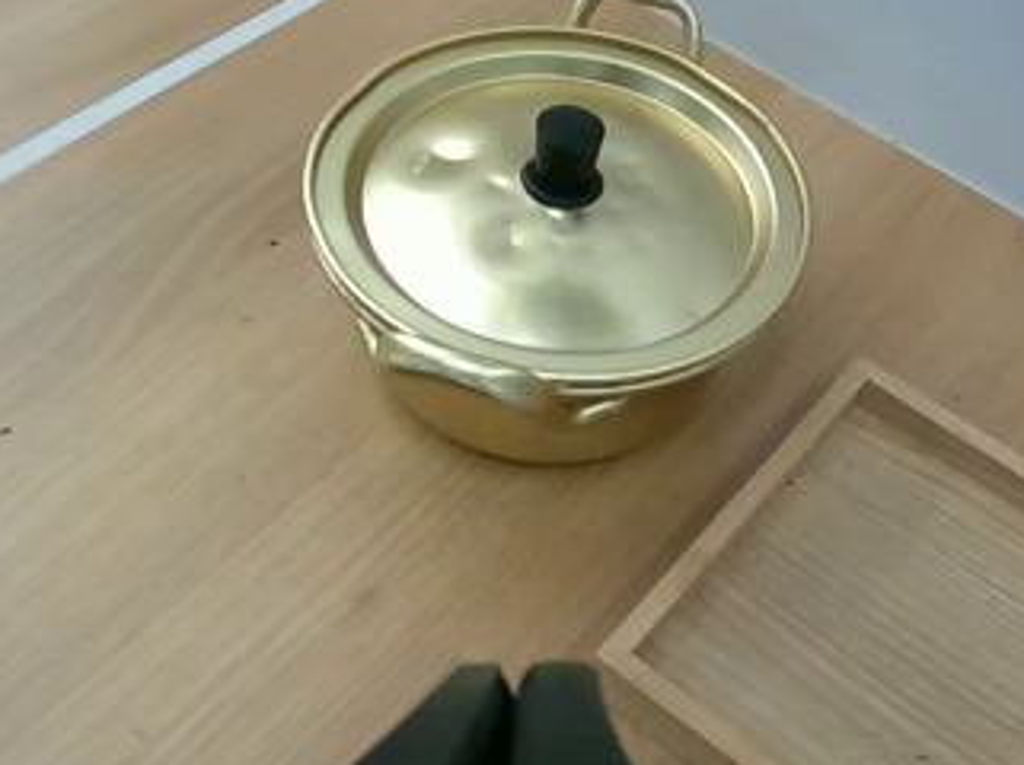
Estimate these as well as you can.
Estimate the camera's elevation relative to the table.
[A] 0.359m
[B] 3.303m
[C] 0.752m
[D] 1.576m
[A]
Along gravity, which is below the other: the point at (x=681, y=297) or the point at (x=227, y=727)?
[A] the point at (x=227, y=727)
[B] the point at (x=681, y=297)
[A]
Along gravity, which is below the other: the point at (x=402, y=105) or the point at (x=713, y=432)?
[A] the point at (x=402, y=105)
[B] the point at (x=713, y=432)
[B]
